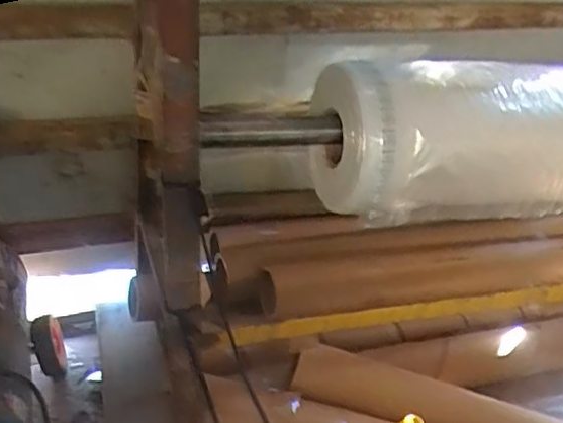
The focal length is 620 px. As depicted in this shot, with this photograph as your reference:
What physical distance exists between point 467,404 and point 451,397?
31 millimetres

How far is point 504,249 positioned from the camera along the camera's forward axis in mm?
1237

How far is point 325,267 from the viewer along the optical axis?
1.081 meters

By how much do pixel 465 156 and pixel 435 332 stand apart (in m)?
0.356

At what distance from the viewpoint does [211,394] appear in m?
0.895

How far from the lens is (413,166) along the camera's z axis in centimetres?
94.0

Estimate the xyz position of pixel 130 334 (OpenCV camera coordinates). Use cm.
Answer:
(-29.9, 24.4, 123.9)

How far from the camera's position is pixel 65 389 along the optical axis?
113.5cm

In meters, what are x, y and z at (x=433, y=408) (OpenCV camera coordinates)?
(0.254, 0.329, 1.039)

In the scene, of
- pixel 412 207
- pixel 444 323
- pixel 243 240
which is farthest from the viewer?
pixel 243 240

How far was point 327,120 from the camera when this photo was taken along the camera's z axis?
3.174ft

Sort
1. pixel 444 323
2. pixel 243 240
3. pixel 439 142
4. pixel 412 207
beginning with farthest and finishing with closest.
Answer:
pixel 243 240 → pixel 444 323 → pixel 412 207 → pixel 439 142

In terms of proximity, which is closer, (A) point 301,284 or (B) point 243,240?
(A) point 301,284

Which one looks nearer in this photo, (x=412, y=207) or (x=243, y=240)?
(x=412, y=207)

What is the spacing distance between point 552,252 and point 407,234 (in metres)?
0.302

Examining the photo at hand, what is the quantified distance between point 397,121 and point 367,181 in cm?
10.7

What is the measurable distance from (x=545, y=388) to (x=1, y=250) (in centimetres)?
105.5

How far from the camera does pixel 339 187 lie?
1.052 m

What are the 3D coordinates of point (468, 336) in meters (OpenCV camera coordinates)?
(0.352, 0.235, 1.170)

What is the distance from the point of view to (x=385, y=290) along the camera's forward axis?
3.675 ft

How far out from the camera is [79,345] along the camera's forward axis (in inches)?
50.78

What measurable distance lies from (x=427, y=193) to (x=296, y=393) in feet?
1.242
